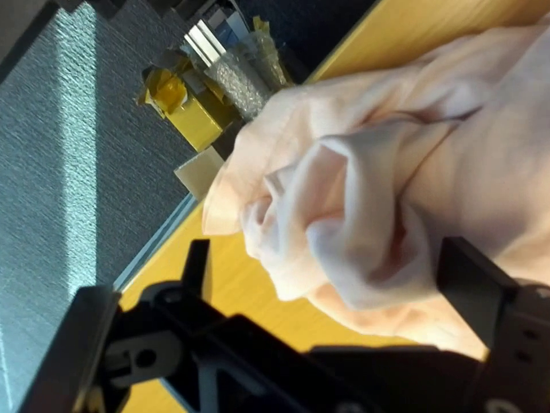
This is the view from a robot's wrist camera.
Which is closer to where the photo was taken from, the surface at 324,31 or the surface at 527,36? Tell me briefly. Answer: It looks like the surface at 527,36 is nearer.
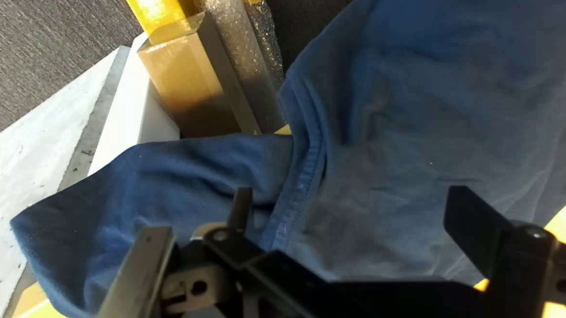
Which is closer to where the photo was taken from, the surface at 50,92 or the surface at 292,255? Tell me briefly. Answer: It looks like the surface at 292,255 is nearer.
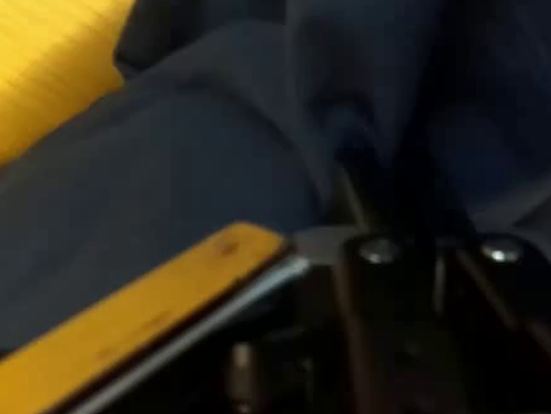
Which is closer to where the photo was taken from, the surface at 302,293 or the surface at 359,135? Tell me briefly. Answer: It looks like the surface at 302,293 is nearer.
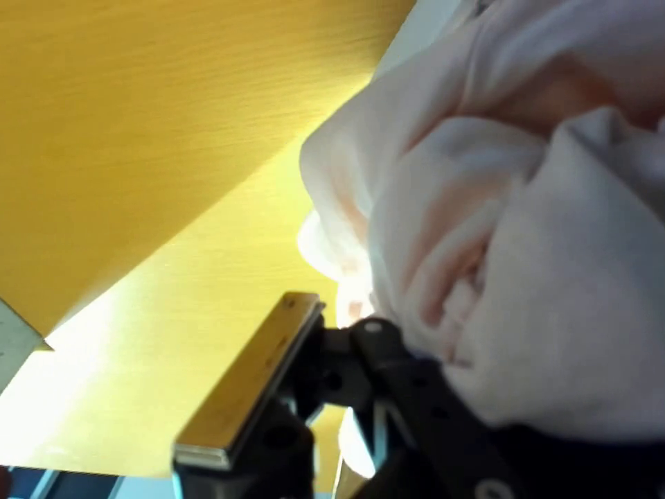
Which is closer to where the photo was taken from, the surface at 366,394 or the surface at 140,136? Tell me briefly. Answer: It looks like the surface at 366,394 is nearer.
